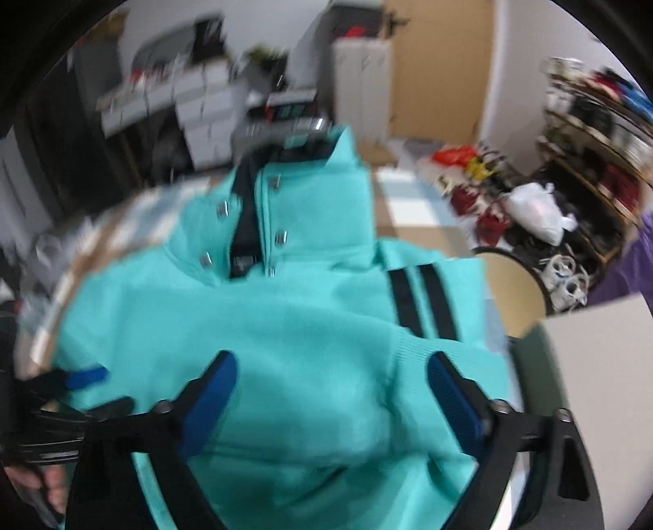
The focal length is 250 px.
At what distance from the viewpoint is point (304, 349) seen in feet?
0.536

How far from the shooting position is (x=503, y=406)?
63mm

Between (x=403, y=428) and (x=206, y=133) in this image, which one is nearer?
(x=403, y=428)

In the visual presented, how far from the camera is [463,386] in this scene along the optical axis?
0.078 m

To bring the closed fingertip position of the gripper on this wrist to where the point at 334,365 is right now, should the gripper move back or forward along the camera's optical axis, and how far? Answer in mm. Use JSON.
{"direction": "forward", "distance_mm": 26}

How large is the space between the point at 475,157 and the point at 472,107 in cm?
59.1

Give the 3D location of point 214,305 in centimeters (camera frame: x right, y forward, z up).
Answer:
(-9.7, 19.0, -2.0)

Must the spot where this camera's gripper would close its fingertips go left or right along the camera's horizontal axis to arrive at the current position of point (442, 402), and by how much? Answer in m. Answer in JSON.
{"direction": "right", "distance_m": 0.044}

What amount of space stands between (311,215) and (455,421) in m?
0.201

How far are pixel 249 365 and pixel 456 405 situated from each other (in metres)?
0.132

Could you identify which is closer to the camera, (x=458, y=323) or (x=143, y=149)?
(x=458, y=323)

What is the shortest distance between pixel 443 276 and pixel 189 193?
41.9 centimetres

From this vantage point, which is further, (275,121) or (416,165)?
(416,165)

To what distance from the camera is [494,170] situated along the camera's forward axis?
1098mm

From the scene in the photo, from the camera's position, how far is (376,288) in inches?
7.64

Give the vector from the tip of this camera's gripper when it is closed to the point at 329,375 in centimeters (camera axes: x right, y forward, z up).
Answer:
(-0.3, 2.2, -2.3)

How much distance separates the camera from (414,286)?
0.629 feet

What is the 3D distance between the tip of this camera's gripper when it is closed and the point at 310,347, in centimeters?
3.9

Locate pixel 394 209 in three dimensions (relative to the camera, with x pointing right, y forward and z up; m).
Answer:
(0.084, 0.326, 0.096)

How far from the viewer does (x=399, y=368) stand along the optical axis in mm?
147

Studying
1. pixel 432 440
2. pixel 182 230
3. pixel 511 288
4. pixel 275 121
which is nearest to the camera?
pixel 432 440

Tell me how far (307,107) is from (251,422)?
1078mm

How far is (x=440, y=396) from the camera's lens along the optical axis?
3.53 inches

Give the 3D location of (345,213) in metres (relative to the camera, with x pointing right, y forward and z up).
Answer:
(0.012, 0.230, 0.063)

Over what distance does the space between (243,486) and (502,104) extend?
85.03 inches

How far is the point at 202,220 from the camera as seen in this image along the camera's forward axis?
0.750 feet

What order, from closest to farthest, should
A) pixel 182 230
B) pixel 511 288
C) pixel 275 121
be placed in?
pixel 182 230
pixel 511 288
pixel 275 121
